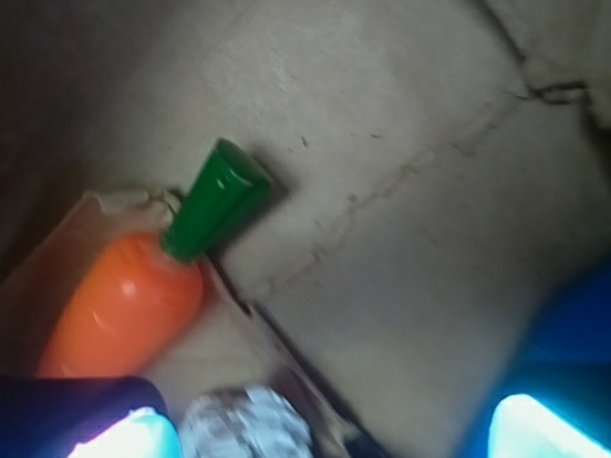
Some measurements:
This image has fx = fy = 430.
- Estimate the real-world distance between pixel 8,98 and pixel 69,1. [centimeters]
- 3.0 centimeters
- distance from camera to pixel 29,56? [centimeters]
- 10.5 centimeters
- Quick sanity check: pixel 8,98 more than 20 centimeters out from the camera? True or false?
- false
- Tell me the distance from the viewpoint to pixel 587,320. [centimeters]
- 10.3 centimeters
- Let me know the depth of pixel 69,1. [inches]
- 4.0 inches
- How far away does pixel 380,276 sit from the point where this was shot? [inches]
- 4.9 inches
